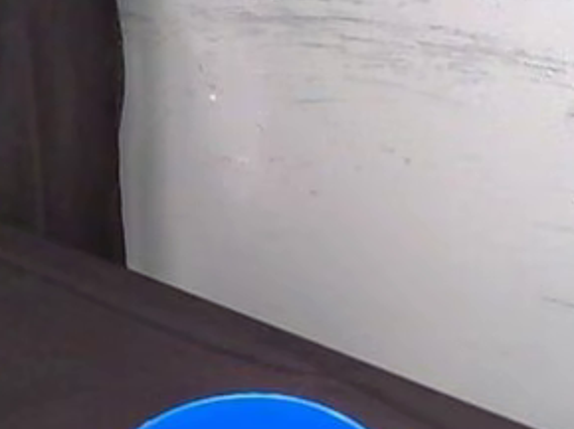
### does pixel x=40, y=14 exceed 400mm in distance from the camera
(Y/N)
Y

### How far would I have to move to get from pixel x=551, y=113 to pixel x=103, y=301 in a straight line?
roughly 377mm

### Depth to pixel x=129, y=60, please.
roughly 939mm

